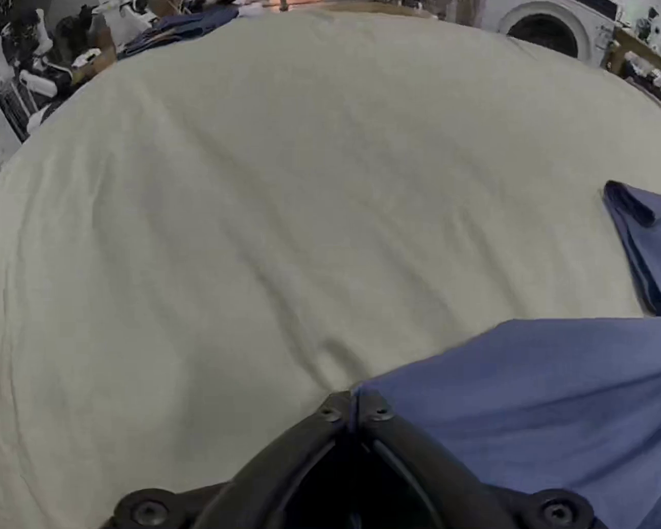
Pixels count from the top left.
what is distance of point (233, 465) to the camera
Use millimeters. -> ~99 millimeters
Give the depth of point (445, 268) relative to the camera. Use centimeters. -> ~14.2 centimeters
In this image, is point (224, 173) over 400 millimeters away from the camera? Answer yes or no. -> no
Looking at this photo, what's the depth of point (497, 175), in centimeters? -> ~17.9 centimeters
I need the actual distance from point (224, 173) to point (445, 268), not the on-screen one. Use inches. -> ~6.2 inches
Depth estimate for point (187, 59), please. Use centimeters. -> ~36.9 centimeters
